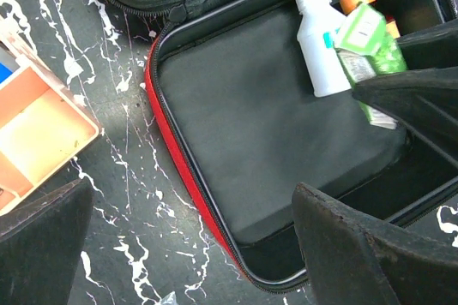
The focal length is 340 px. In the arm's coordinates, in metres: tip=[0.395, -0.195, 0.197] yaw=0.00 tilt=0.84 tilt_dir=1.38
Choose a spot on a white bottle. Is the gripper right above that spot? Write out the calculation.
White bottle: at (322, 20)
Going straight down, the gripper lands at: (154, 153)
Error right in the picture ~ 0.145 m
Error up in the picture ~ 0.122 m
Picture right, in the arm's axes = (cos(yaw), sin(yaw)) = (cos(0.00), sin(0.00)) = (1.000, 0.000)
Picture up, in the arm's axes = (-sin(yaw), cos(yaw)) = (0.000, 1.000)
Move = error right * picture right + error up * picture up = 0.145 * (1.000, 0.000) + 0.122 * (0.000, 1.000) = (0.145, 0.122) m
Target = tip + move = (0.395, -0.195) + (0.145, 0.122) = (0.540, -0.073) m
Length of the move = sqrt(0.145**2 + 0.122**2) = 0.189 m
Lined up (within 0.02 m)? 0.189 >= 0.02, so no
